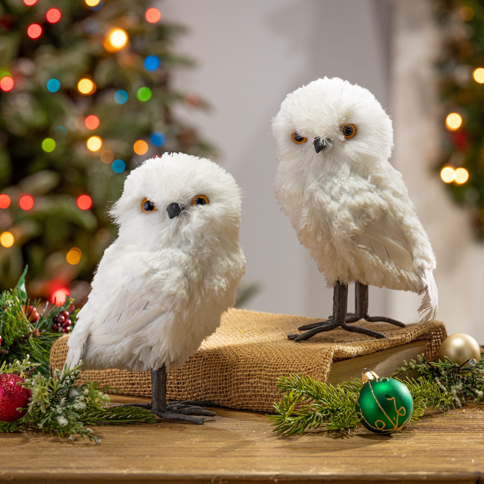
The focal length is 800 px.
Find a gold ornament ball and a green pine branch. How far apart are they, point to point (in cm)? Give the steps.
Gold ornament ball: at (459, 348), depth ≈ 89.1 cm
Green pine branch: at (337, 404), depth ≈ 77.4 cm
Difference across the image ≈ 15.5 cm
Depth difference = 89.1 - 77.4 = 11.7 cm
Distance = sqrt(difference across the image^2 + depth difference^2) = sqrt(15.5^2 + 11.7^2) = 19.4 cm
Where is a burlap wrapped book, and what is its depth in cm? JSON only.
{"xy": [256, 358], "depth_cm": 85.1}
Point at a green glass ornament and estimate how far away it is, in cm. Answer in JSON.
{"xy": [383, 404], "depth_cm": 74.5}
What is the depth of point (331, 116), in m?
0.87
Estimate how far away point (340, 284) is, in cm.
93.5
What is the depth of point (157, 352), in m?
0.79
